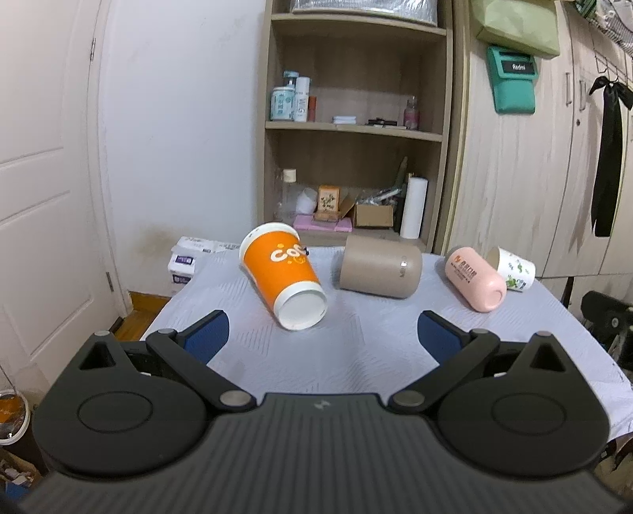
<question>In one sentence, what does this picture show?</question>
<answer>A black robotic gripper with blue-tipped jaws faces a cloth-covered table holding several cups, with shelves, cabinets and a white door behind it.</answer>
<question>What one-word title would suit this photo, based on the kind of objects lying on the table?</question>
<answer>Cups</answer>
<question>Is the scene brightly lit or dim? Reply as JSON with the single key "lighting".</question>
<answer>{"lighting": "bright"}</answer>
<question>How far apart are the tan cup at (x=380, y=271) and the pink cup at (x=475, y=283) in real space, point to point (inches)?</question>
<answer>5.2</answer>
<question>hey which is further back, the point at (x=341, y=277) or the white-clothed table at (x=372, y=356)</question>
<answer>point at (x=341, y=277)</answer>
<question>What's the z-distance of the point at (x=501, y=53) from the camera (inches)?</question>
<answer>19.2</answer>
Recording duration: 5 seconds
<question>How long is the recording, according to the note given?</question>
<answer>The recording is 5 seconds long.</answer>
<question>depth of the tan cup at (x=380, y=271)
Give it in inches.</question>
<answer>14.2</answer>
